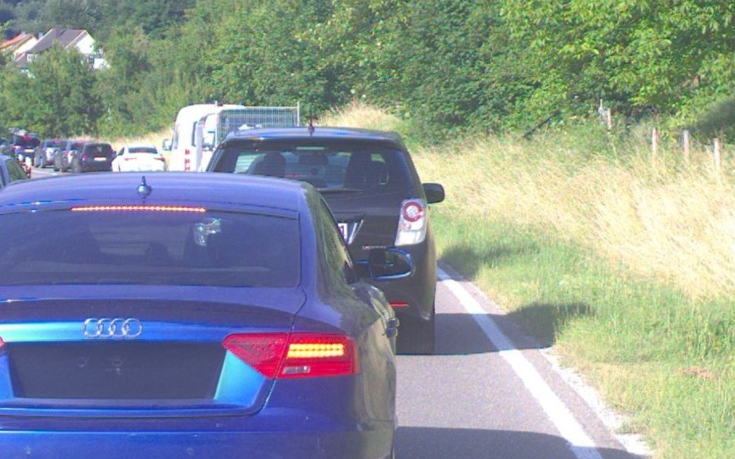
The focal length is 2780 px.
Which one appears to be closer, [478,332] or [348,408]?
[348,408]

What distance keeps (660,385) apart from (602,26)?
117ft

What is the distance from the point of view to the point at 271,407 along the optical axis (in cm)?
882

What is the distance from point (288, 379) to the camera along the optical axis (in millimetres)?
8914

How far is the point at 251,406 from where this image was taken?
8814 millimetres

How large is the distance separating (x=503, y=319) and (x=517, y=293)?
392 cm

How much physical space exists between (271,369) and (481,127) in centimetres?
6670

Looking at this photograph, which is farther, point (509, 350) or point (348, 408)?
point (509, 350)

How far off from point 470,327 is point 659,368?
4907 mm

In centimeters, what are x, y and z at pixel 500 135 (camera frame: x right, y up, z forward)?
(335, 237, 7033)

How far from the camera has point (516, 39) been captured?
6298 cm

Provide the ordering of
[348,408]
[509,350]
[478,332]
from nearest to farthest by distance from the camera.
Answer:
[348,408] < [509,350] < [478,332]

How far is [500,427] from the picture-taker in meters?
14.9

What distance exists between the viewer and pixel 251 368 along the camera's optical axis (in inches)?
347

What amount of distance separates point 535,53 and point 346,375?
2131 inches

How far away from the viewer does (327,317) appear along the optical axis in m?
8.96

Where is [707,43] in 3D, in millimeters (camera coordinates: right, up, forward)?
(5864, 3192, 47786)

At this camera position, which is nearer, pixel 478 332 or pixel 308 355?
pixel 308 355

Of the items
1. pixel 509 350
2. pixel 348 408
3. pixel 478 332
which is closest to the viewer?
pixel 348 408

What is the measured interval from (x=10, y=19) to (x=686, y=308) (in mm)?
37792

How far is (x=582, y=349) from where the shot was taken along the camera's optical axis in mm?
20241

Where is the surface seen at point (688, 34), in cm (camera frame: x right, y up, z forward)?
(542, 327, 4679)

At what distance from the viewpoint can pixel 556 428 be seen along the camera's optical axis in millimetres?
14953
